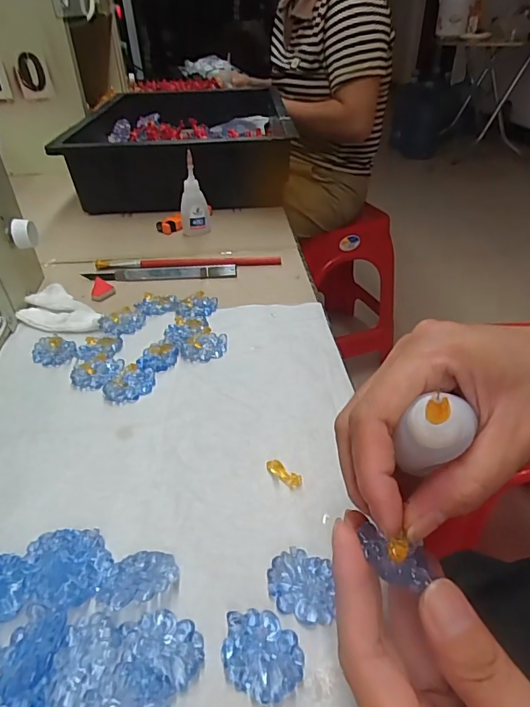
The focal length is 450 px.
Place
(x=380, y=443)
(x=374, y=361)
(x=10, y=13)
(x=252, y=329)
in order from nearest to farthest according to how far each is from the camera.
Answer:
(x=380, y=443)
(x=252, y=329)
(x=10, y=13)
(x=374, y=361)

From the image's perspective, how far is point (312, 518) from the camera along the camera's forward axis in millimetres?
244

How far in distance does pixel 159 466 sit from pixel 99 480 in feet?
0.12

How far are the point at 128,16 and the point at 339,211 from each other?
1193 mm

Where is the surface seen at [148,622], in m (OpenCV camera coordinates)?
(-0.052, 0.121, 0.204)

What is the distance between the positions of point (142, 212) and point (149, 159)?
77 millimetres

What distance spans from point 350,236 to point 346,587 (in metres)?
1.11

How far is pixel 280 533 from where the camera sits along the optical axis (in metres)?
0.24

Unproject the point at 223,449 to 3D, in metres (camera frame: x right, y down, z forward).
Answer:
(-0.026, 0.060, 0.283)

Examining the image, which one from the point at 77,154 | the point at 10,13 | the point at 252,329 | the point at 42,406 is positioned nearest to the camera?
the point at 42,406

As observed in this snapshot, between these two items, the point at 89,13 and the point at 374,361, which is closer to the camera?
the point at 89,13

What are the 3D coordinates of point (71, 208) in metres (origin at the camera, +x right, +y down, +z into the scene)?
(-0.256, -0.191, 0.603)

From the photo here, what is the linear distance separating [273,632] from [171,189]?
523 mm

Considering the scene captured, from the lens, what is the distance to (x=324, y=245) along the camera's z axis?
115.3cm

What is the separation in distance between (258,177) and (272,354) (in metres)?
0.32

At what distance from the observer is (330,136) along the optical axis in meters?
1.00

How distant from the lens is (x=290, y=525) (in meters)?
0.24

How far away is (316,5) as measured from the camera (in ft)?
2.90

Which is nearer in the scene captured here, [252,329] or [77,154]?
[252,329]

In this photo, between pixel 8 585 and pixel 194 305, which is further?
pixel 194 305

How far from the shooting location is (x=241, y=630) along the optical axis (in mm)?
200

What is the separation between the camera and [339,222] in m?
1.16

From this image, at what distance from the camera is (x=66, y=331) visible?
15.24 inches
